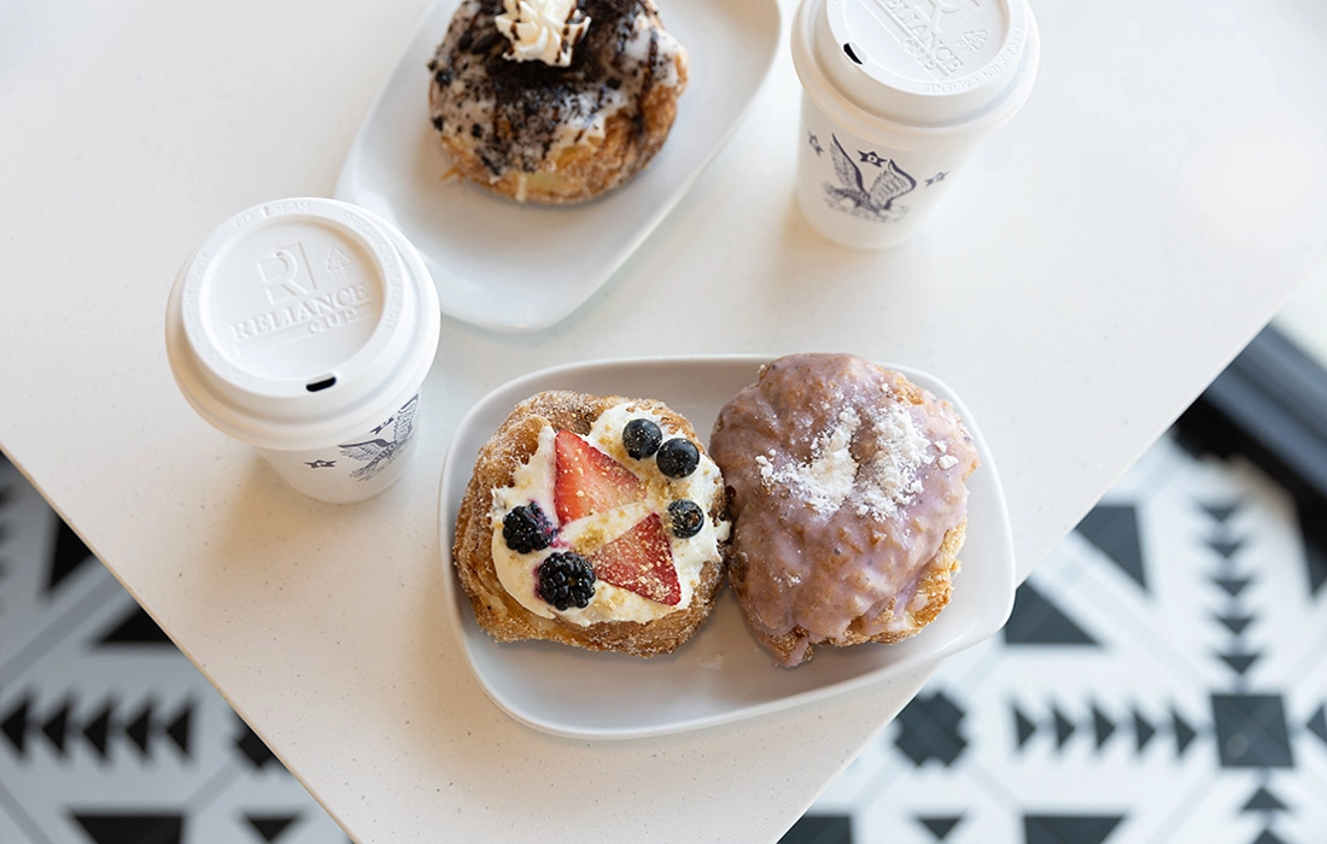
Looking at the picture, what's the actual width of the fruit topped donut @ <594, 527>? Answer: 9.3 cm
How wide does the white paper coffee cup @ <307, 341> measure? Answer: 9.1 cm
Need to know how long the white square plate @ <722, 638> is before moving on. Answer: 20.8 cm
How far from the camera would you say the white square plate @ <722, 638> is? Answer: 56.1 cm
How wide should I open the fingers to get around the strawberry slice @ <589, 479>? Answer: 2.8 cm
